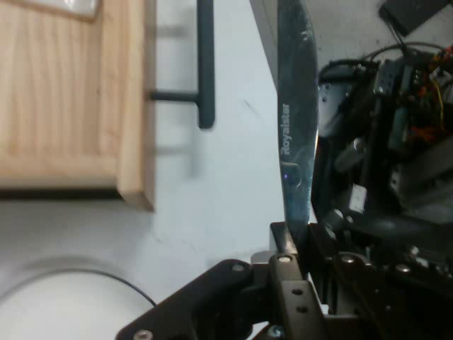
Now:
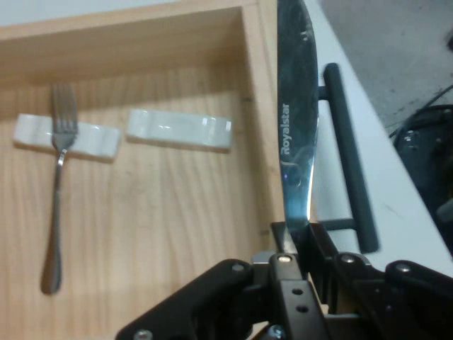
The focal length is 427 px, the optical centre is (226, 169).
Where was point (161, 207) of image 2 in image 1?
[11, 68]
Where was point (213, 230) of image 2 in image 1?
[63, 97]
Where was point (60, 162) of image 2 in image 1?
out of view
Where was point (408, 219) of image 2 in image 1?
[263, 116]
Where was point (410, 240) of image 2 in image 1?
[261, 135]
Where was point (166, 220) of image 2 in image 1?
[14, 82]
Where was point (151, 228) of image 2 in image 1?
out of view
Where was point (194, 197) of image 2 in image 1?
[48, 62]
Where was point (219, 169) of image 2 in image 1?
[79, 39]
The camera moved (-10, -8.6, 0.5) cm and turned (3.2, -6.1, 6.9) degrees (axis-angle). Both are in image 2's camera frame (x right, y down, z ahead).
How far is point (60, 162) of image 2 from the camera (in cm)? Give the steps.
Match in image 1: out of view, so can't triangulate
Estimated depth ≈ 43.4 cm
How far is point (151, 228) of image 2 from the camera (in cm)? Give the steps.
Match in image 1: out of view, so can't triangulate
Estimated depth ≈ 41.6 cm
